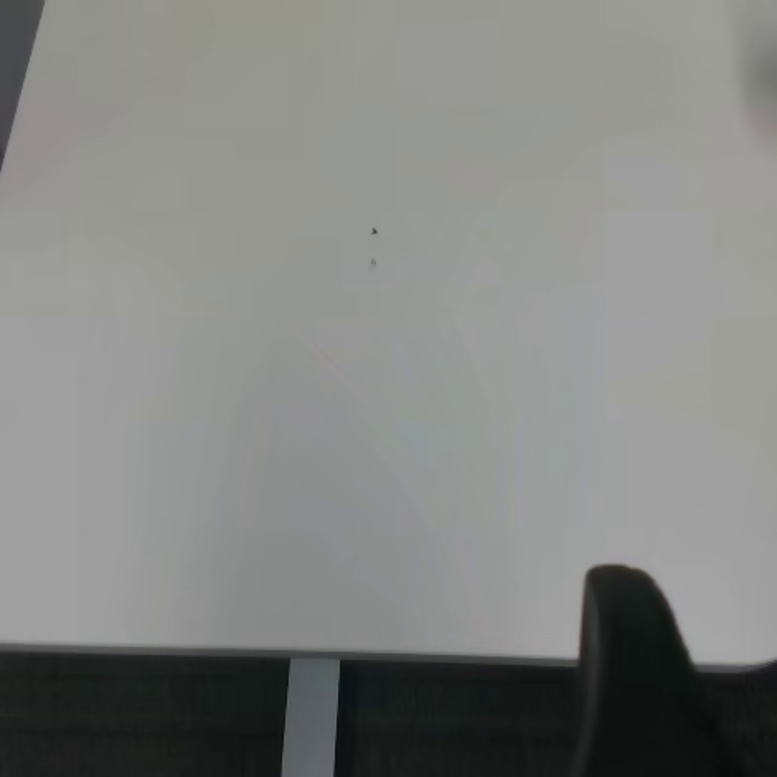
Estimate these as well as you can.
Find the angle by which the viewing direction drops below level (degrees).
63°
